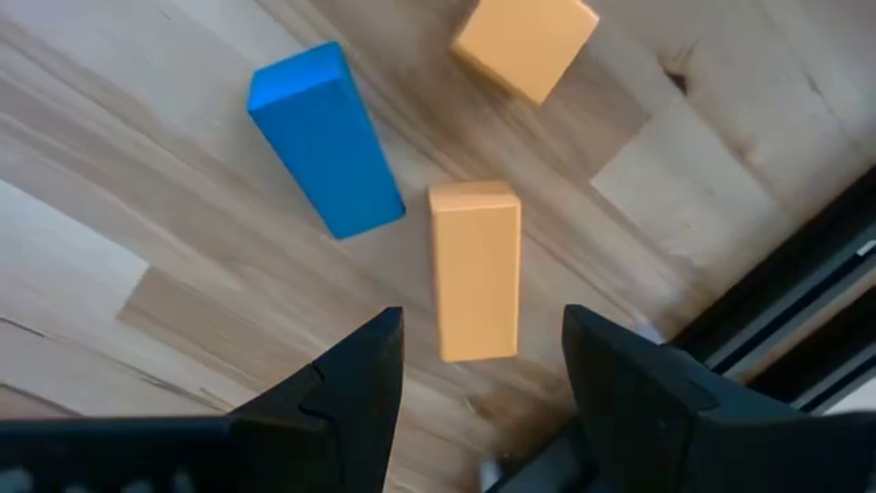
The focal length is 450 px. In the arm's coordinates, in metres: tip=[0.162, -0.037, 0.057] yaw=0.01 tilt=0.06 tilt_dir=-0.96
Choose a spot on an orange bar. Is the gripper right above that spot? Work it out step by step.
Orange bar: at (474, 269)
Going straight down, the gripper lands at: (472, 254)
Error right in the picture: about 0.000 m
Error up in the picture: about -0.005 m
Picture right, in the arm's axes = (cos(yaw), sin(yaw)) = (cos(0.01), sin(0.01)) = (1.000, 0.010)
Picture up, in the arm's axes = (-sin(yaw), cos(yaw)) = (-0.010, 1.000)
Move = error right * picture right + error up * picture up = 0.000 * (1.000, 0.010) + (-0.005) * (-0.010, 1.000) = (0.000, -0.005) m
Target = tip + move = (0.162, -0.037) + (0.000, -0.005) = (0.162, -0.042) m
Distance to move = sqrt(0.000^2 + (-0.005)^2) = 0.005 m
Lined up (within 0.02 m)? 0.005 < 0.02, so yes
